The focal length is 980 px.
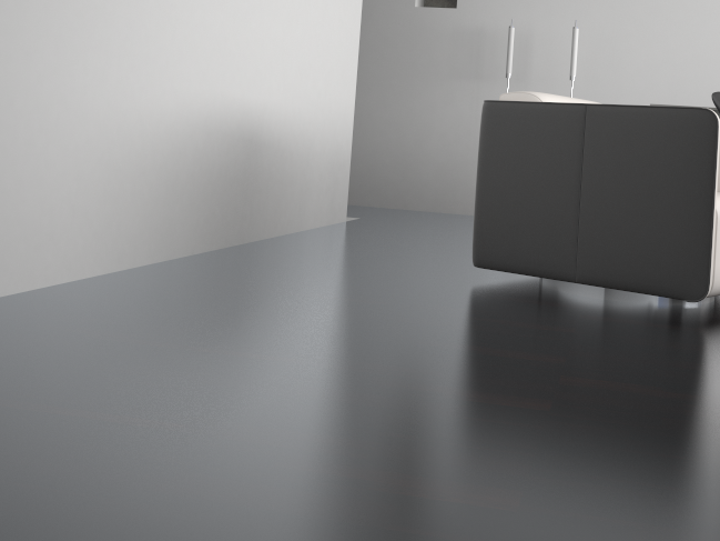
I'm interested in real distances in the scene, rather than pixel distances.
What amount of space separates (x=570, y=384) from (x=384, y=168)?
5.13 m

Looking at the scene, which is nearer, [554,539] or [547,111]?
[554,539]

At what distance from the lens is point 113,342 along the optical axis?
2.24m

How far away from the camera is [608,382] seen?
214 centimetres

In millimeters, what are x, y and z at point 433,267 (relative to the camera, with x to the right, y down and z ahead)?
(291, -15, 3917)

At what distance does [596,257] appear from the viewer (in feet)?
10.7

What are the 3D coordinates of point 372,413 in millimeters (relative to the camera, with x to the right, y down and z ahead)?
(23, 248, 1800)

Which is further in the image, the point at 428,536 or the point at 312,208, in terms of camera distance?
the point at 312,208

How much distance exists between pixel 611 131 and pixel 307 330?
1.33 metres

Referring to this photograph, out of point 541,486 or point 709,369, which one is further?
point 709,369

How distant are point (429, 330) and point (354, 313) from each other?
27 cm

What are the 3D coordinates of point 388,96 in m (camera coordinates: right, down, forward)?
(0.21, -1.26, 7.06)

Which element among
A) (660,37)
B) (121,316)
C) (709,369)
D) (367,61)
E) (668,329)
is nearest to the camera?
(709,369)

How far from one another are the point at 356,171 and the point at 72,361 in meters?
5.24

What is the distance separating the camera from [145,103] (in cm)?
330

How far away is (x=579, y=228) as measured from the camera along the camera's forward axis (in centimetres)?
331

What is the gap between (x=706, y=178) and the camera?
301 cm

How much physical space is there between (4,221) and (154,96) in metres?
0.86

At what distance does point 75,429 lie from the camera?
1619mm

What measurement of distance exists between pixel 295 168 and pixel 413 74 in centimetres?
246

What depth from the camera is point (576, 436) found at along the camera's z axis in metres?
1.74

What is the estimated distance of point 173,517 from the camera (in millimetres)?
1296

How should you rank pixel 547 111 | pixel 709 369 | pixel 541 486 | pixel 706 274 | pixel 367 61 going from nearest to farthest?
pixel 541 486, pixel 709 369, pixel 706 274, pixel 547 111, pixel 367 61
